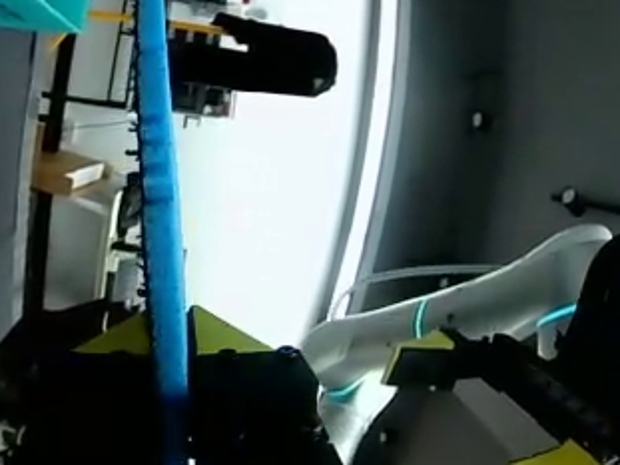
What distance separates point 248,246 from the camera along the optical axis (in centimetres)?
339.6

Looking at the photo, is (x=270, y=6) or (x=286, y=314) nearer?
(x=270, y=6)

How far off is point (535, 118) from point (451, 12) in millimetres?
1201

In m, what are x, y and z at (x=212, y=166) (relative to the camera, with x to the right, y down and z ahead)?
(-0.743, -0.501, 3.123)

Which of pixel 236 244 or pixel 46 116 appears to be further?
pixel 236 244

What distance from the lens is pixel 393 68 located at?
2.946 m

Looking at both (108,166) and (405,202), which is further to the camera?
(405,202)

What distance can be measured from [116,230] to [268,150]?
1317mm

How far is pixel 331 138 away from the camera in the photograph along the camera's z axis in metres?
3.392

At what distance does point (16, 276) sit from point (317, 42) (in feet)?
5.946

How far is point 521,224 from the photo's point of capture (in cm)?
262.9

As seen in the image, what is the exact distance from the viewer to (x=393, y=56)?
2.927 metres

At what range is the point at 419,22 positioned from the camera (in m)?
2.984

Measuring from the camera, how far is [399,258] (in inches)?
133.20

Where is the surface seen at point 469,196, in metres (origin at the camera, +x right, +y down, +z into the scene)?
(1.277, -0.220, 3.170)

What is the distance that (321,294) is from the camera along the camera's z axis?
374.0 centimetres

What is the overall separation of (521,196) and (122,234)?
9.033ft

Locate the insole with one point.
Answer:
[158, 178]
